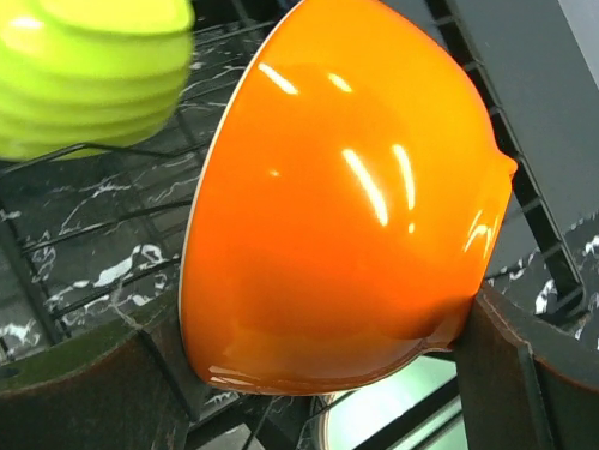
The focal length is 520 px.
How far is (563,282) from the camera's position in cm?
23.4

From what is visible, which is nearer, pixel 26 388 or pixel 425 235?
pixel 26 388

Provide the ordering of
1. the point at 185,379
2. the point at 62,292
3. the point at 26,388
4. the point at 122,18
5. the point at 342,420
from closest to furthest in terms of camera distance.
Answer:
the point at 26,388 → the point at 185,379 → the point at 122,18 → the point at 342,420 → the point at 62,292

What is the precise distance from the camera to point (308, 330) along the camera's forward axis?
108 millimetres

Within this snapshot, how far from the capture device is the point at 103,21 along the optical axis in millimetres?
166

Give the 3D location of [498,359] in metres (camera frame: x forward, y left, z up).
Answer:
(0.092, -0.037, -0.025)

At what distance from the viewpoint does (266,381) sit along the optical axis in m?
0.12

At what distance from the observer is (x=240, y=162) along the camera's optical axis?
0.328ft

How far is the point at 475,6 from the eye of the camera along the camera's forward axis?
1.616 feet

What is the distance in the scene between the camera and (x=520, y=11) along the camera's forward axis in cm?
50.9

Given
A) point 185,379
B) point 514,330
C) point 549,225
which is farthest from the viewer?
point 549,225

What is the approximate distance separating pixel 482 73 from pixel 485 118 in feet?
0.40

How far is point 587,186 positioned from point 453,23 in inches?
13.88

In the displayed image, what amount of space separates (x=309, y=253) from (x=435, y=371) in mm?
311

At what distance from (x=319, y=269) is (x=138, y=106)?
0.12 meters

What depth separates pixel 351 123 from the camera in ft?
0.34

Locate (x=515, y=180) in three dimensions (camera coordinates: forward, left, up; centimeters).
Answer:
(23.5, -10.2, 2.1)

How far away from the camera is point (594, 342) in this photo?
0.53 metres

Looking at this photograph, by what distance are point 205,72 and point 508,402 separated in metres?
0.41

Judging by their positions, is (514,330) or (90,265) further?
(90,265)

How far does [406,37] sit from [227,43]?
37.1 cm

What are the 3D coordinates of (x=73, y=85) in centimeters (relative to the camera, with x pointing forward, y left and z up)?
(16.7, 6.9, 4.3)

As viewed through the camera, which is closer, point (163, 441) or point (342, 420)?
point (163, 441)
